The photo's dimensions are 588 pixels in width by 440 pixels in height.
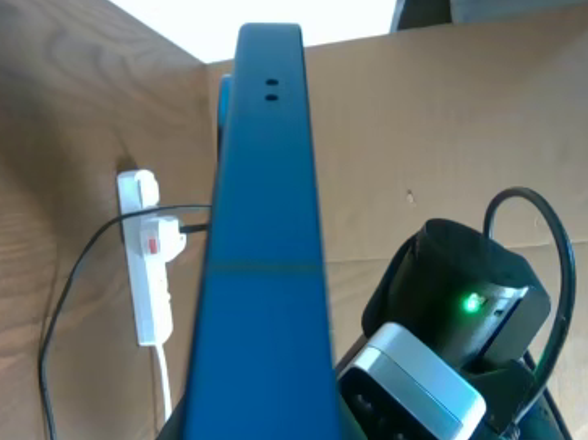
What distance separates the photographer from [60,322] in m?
0.459

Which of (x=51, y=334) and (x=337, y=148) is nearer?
(x=51, y=334)

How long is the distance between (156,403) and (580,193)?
3.154 feet

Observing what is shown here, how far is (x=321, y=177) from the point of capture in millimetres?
956

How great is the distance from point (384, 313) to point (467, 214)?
2.285ft

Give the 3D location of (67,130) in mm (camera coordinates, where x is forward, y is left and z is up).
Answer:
(496, 220, 87)

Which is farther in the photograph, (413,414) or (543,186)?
(543,186)

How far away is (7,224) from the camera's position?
15.72 inches

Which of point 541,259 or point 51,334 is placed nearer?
point 51,334

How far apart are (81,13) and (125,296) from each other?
12.35 inches

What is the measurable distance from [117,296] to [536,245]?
2.236 feet

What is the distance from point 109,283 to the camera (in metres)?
0.555

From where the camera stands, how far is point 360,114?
931mm

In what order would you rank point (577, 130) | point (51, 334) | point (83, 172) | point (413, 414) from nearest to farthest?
1. point (413, 414)
2. point (51, 334)
3. point (83, 172)
4. point (577, 130)

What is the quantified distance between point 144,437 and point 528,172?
3.075ft

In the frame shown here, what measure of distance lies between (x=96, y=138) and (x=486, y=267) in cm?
44.2

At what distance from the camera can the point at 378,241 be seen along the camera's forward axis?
3.119ft

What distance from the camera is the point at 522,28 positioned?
883mm

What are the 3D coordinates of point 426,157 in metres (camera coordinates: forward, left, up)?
(0.921, -0.229, 0.109)

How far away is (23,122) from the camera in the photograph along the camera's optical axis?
427 mm

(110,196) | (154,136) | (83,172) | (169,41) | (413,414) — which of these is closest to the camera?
(413,414)

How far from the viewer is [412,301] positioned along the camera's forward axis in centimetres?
26.0

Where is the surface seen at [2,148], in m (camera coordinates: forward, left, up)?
(0.399, 0.229, 0.057)
